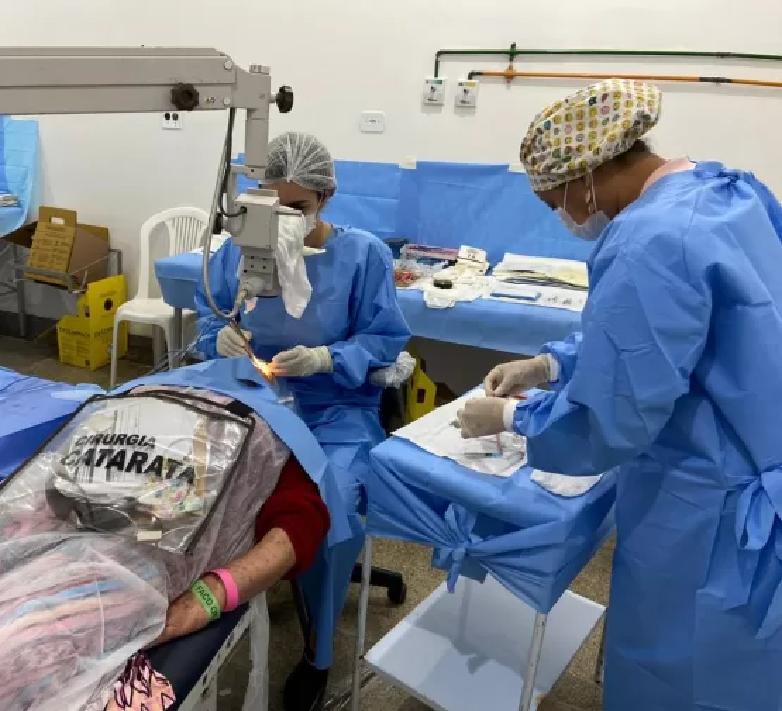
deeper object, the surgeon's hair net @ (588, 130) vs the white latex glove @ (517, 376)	the white latex glove
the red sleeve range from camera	2.00m
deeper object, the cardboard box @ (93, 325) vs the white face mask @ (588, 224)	the cardboard box
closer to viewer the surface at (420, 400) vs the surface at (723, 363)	the surface at (723, 363)
